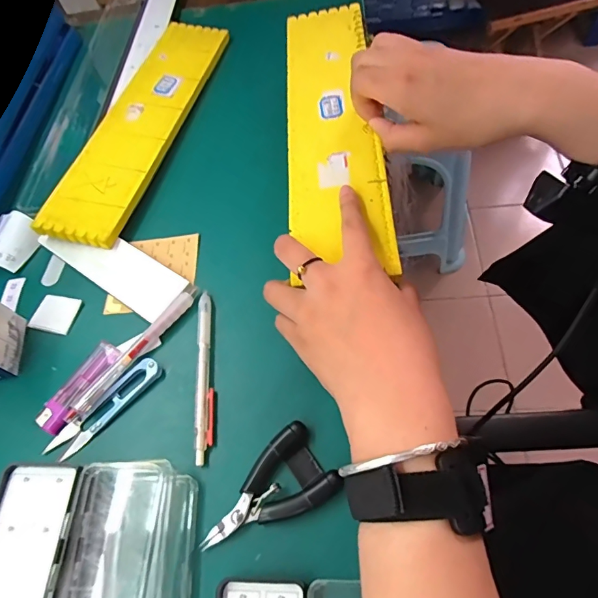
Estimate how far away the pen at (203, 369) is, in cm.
34.5
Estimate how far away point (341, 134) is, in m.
0.394
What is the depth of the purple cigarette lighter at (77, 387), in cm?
34.9
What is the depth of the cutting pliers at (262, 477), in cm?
29.4
